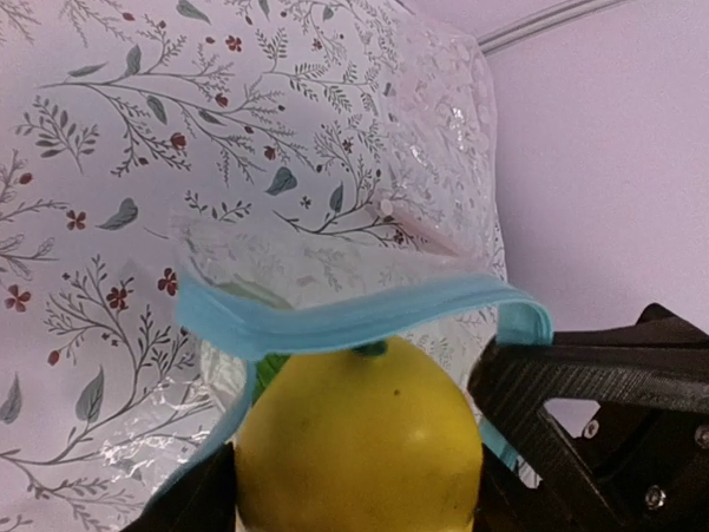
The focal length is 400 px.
- greater camera distance (pixel <510, 8>, pixel <606, 399>): pixel <510, 8>
- farther one between pixel <474, 53> and pixel <159, 89>: pixel <474, 53>
- pixel <334, 421> depth estimate: 7.8 cm
- pixel <371, 26> distance from lens: 44.9 cm
